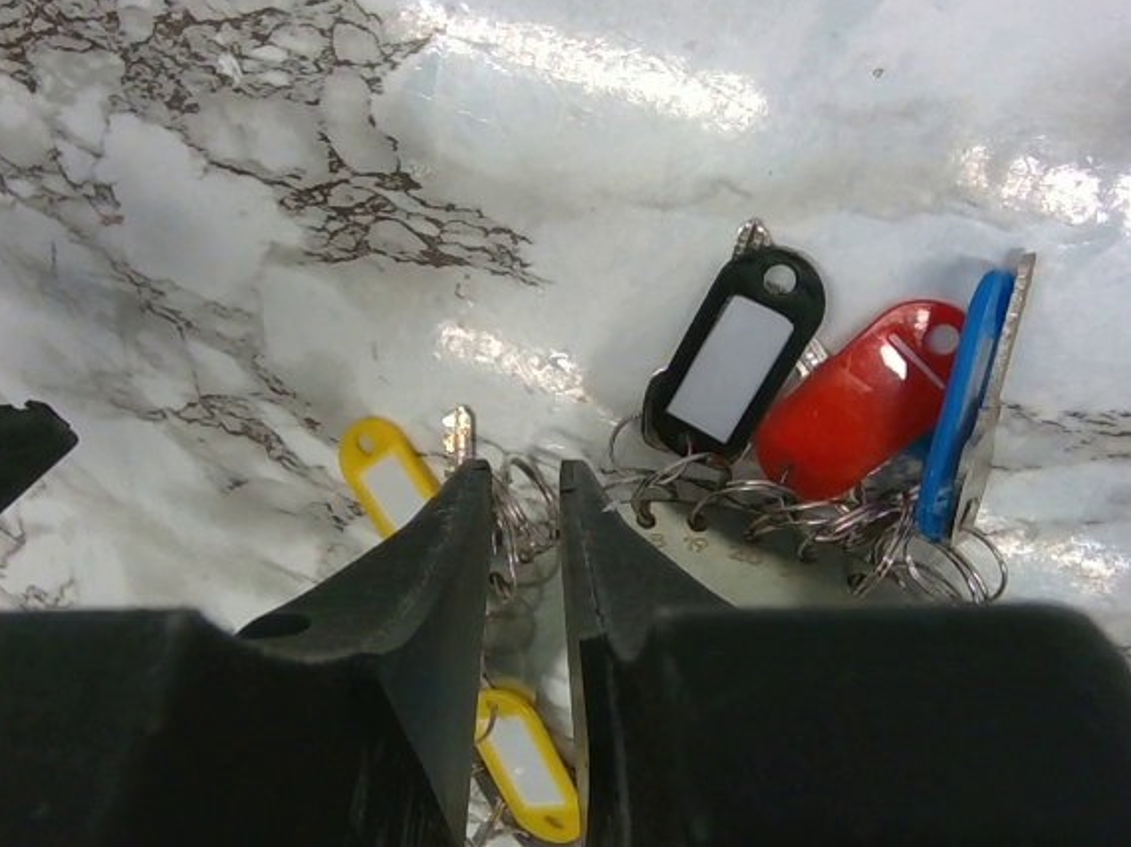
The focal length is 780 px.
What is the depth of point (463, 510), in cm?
11.4
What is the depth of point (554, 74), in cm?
16.0
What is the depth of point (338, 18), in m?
0.173
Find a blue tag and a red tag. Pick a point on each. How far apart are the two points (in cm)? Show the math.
Blue tag: at (989, 310), depth ≈ 13.4 cm
Red tag: at (870, 401), depth ≈ 15.2 cm
Offset in the image plane ≈ 2.1 cm
Depth offset = 15.2 − 13.4 = 1.8 cm
Distance = √(offset in the image plane² + depth offset²) = √(2.1² + 1.8²) = 2.8 cm
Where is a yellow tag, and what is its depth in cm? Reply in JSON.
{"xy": [387, 479], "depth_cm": 20.2}
